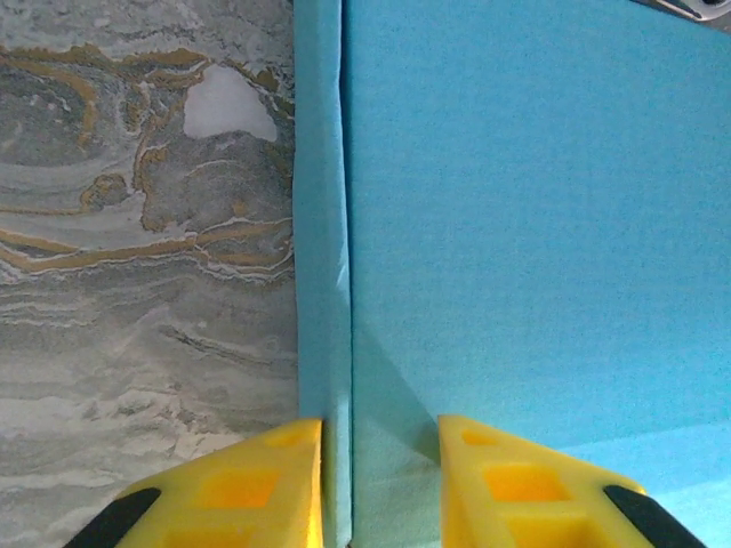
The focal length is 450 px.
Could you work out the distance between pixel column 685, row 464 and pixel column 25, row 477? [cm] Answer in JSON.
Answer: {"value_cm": 18.5}
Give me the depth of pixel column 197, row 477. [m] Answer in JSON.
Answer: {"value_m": 0.067}
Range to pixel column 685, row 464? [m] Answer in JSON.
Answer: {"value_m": 0.148}
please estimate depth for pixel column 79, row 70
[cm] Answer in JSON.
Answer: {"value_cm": 9.4}
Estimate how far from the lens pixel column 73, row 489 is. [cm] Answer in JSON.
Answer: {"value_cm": 9.3}
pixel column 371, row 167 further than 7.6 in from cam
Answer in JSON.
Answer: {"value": false}
